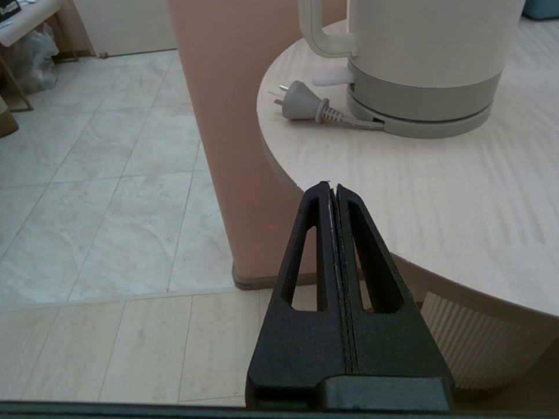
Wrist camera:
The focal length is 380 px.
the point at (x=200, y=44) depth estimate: 67cm
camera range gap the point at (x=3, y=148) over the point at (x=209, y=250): 55cm
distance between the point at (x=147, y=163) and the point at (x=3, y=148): 74cm
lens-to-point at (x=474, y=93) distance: 31cm
